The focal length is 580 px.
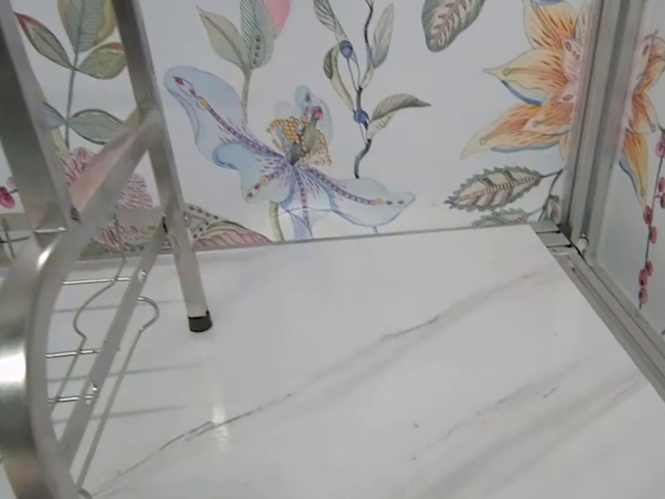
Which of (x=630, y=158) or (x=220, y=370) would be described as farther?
(x=630, y=158)

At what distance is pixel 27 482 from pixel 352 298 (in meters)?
0.294

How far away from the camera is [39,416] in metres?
0.203

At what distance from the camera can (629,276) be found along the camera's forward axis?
523mm

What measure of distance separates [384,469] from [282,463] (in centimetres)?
5.8

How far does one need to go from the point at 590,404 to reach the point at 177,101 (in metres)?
0.425

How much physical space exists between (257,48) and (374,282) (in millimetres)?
218

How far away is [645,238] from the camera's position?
19.37 inches

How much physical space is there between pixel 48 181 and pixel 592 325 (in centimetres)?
35.6

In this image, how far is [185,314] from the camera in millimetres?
442

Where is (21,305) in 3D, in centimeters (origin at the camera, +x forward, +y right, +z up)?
(20.8, -9.7, -1.9)

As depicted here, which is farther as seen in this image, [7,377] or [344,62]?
[344,62]

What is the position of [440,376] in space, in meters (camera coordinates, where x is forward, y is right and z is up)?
(0.382, 0.074, -0.080)

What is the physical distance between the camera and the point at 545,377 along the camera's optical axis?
0.370 m

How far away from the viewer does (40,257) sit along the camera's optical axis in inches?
8.79

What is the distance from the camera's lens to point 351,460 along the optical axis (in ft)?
1.074

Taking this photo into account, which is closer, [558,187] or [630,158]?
[630,158]

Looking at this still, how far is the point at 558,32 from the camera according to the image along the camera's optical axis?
0.531 metres

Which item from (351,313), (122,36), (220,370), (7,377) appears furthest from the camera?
(351,313)

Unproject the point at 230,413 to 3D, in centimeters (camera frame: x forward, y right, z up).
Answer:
(36.9, -6.0, -9.6)

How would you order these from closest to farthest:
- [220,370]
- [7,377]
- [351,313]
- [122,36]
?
[7,377]
[122,36]
[220,370]
[351,313]

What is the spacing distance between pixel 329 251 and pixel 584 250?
0.271 metres

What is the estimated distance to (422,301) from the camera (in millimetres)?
460
